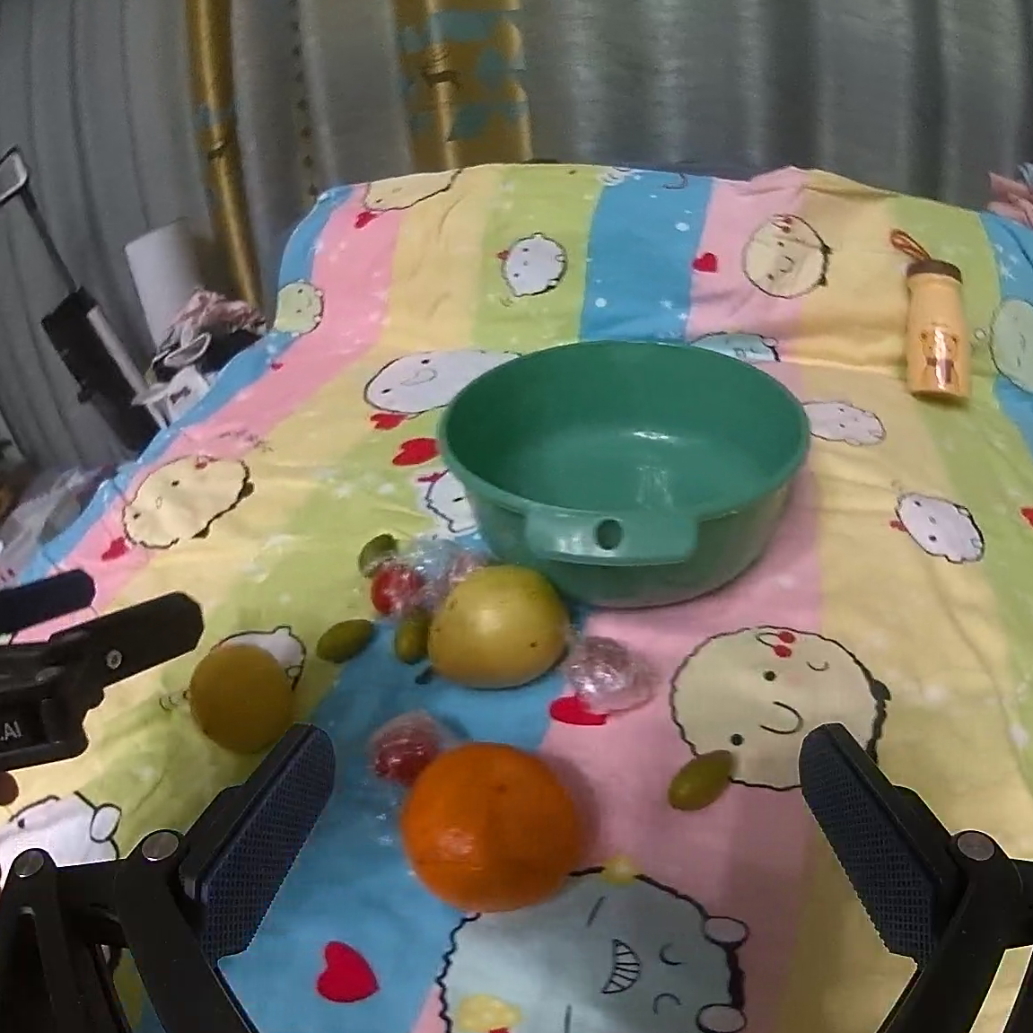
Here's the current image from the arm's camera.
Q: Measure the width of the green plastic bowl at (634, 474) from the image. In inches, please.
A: 6.4 in.
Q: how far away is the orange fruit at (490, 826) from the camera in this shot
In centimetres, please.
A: 16.6 cm.
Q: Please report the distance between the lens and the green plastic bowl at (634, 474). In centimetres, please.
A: 38.2 cm.
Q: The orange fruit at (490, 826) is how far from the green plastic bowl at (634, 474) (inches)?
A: 10.7 in.
